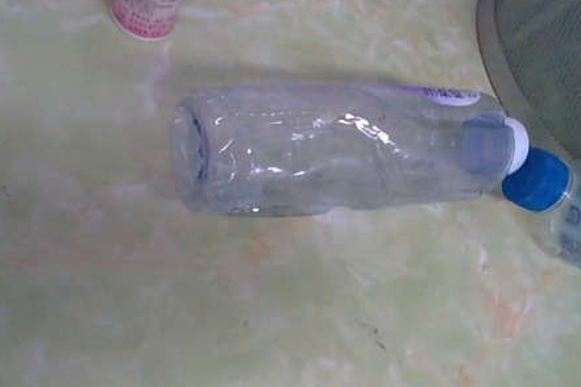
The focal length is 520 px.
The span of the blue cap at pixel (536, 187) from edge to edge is 3.2 centimetres.
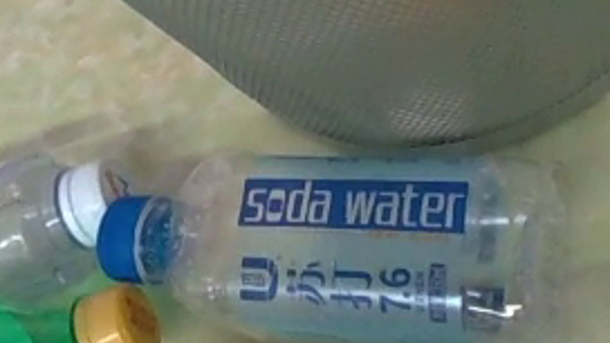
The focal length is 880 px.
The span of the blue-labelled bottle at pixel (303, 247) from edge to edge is 5.4 centimetres.
